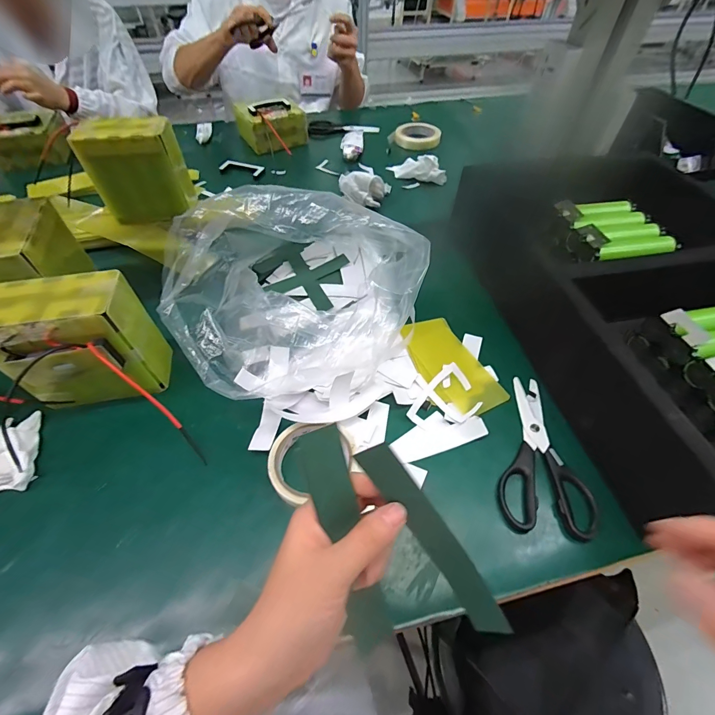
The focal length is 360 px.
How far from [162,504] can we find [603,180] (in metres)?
0.834

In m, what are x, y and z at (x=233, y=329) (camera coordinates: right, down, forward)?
(-0.181, -0.041, 0.520)

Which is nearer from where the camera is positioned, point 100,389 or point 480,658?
point 100,389

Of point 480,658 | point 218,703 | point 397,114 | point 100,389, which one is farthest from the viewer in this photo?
point 397,114

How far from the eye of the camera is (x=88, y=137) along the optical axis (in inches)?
21.41

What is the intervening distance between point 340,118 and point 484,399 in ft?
3.401

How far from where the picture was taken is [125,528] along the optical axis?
364mm

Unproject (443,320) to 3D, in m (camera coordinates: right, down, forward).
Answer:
(0.128, -0.055, 0.526)

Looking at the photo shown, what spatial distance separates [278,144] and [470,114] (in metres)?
0.594

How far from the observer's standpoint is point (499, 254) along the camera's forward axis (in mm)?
613

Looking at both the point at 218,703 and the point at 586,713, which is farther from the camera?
the point at 586,713

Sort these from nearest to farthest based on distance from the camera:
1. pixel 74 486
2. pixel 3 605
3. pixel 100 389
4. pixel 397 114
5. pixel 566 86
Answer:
pixel 3 605, pixel 74 486, pixel 100 389, pixel 566 86, pixel 397 114

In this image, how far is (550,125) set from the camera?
0.578m

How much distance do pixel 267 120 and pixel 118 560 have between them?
87.6cm

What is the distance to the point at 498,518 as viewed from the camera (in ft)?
1.203

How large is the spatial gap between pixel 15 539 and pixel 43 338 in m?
0.202

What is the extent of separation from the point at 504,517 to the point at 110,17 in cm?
135.5

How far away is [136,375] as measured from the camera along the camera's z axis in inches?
16.72

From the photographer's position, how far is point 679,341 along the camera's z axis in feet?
1.332

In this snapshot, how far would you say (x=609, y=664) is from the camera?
466 mm

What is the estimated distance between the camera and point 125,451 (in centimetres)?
42.1

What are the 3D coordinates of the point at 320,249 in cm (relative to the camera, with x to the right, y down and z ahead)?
(-6.5, -18.9, 62.0)
